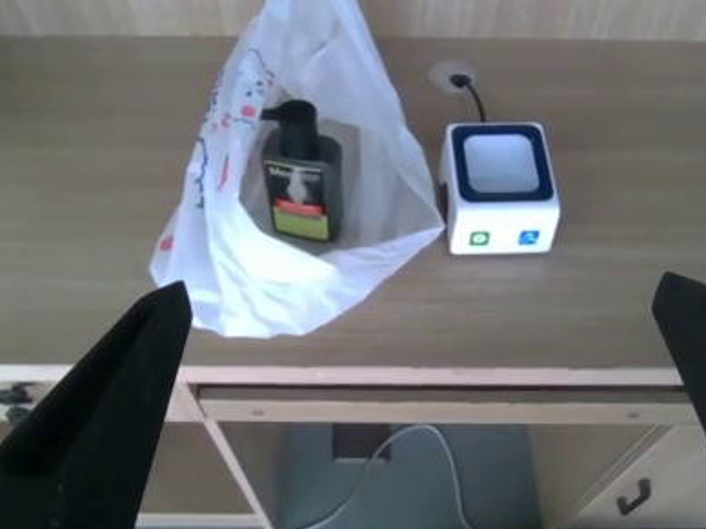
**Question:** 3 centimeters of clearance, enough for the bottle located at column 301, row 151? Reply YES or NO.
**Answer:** NO.

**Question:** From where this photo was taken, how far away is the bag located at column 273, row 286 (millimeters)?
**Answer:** 445 millimeters.

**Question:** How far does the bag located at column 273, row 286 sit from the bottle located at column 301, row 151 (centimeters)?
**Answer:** 11.9 centimeters.

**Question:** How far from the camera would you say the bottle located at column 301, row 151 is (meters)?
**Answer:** 0.486 meters.

